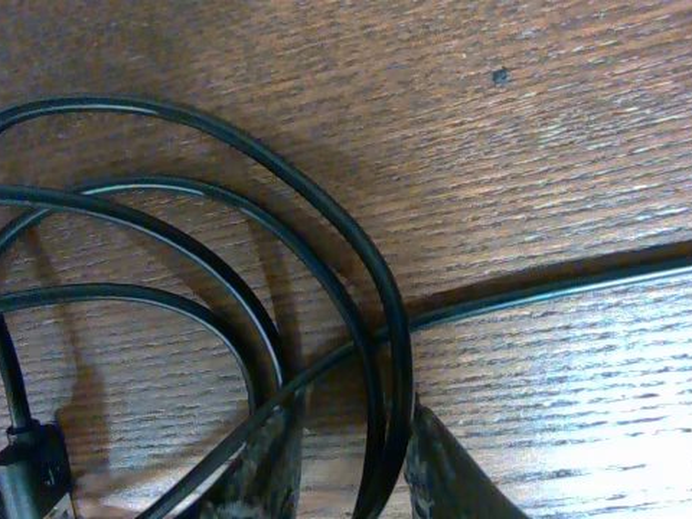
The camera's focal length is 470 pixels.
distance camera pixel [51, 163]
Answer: 10.3 cm
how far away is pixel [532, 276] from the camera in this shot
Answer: 8.9 cm
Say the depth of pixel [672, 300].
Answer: 8.5 cm
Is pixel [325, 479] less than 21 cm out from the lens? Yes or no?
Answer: yes
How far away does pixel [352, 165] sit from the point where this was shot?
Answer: 9.2 cm
